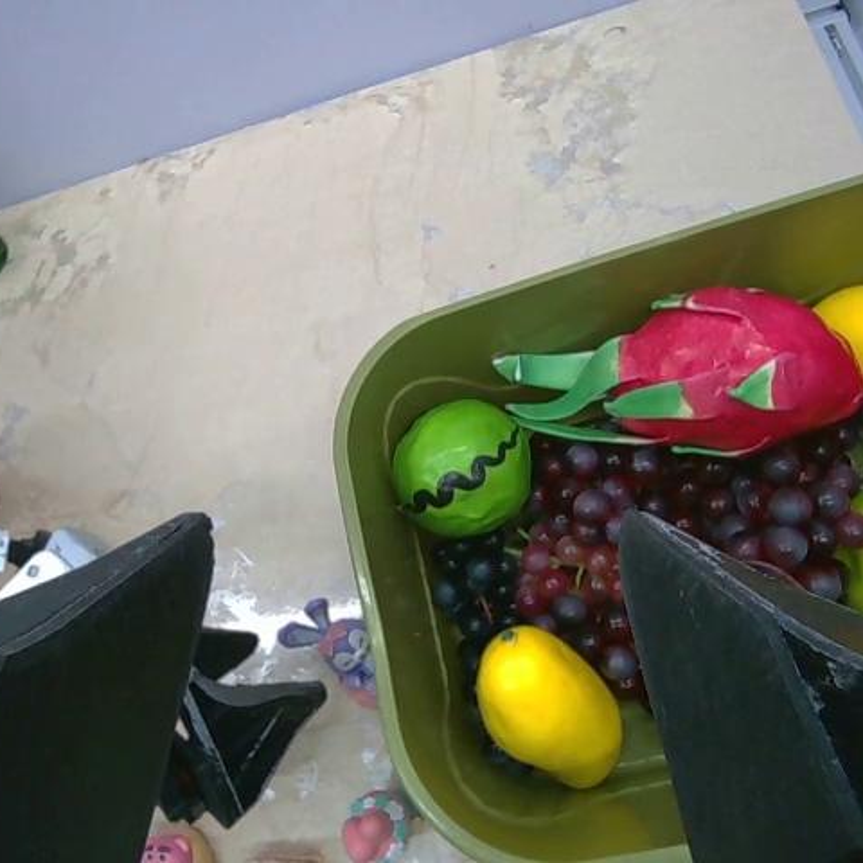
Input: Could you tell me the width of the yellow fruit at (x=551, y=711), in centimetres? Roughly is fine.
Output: About 6 cm
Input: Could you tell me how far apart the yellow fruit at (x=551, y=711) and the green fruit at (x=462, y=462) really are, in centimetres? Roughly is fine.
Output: About 14 cm
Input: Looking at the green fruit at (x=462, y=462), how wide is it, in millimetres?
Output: About 78 mm
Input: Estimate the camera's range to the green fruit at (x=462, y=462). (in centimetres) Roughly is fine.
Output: About 39 cm
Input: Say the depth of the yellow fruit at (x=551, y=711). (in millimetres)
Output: About 355 mm
